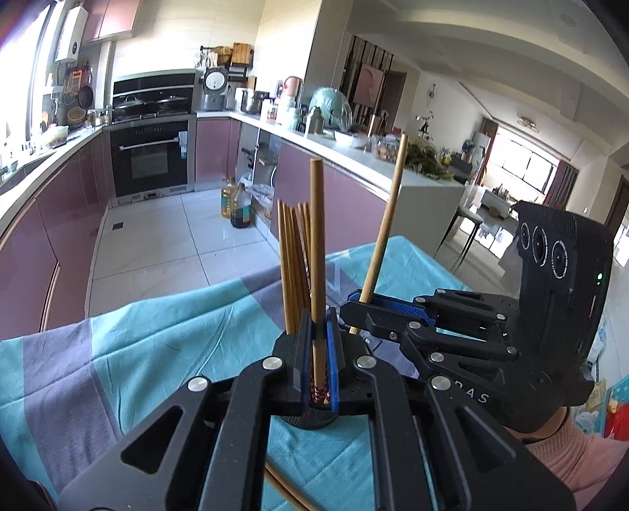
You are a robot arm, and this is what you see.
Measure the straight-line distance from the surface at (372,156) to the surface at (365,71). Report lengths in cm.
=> ~292.6 centimetres
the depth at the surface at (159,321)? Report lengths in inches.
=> ~10.4 inches
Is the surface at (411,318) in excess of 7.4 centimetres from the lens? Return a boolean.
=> true
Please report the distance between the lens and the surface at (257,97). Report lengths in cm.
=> ~167.4 centimetres
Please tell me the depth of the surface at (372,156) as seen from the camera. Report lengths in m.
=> ~1.014 metres
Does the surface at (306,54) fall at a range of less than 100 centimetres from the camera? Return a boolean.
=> false
